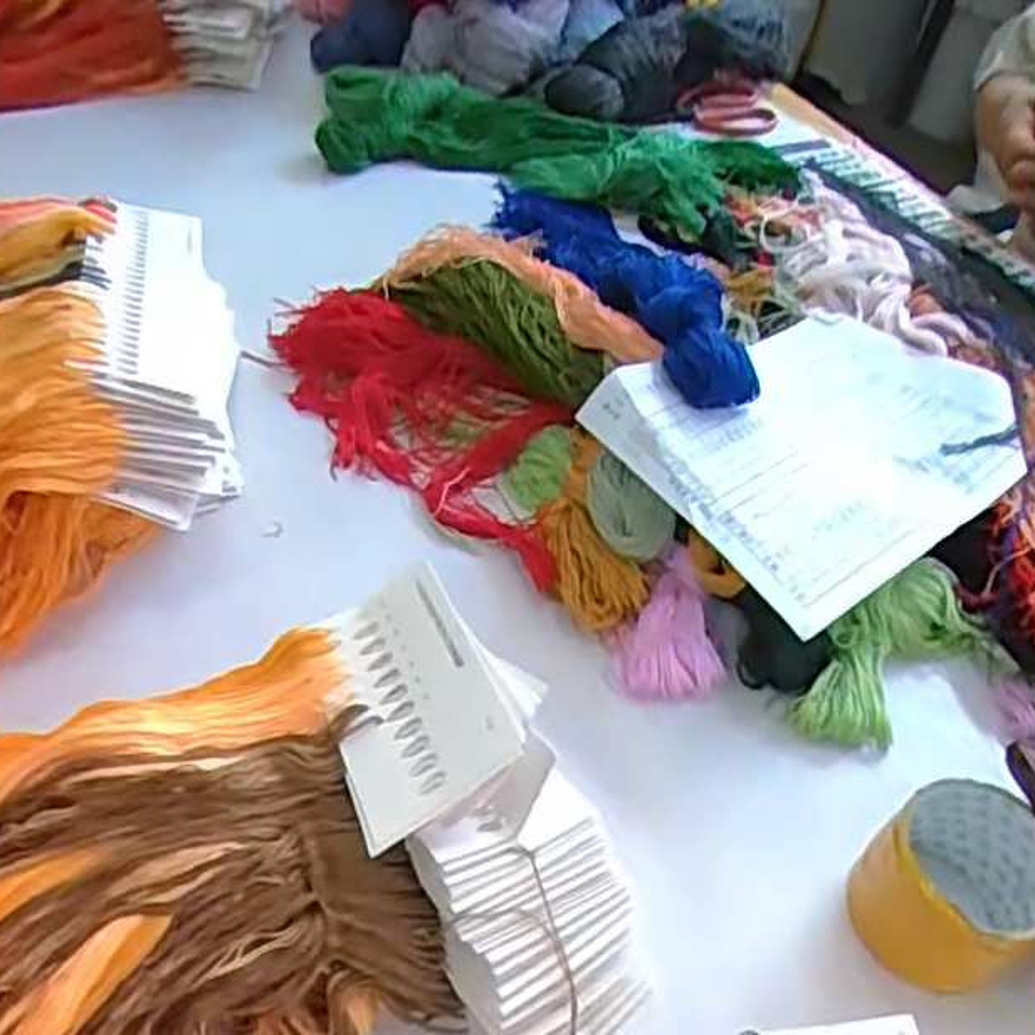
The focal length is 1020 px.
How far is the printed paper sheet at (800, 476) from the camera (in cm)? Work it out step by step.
Edge pixels: (618, 366), (860, 603)
Actual size ≈ 22.2 cm
Apparent size = √((860 - 618)² + (603 - 366)²) = 339 px
Depth = focal length · actual size / apparent size = 1020 · 22.2 / 339 = 66.8 cm
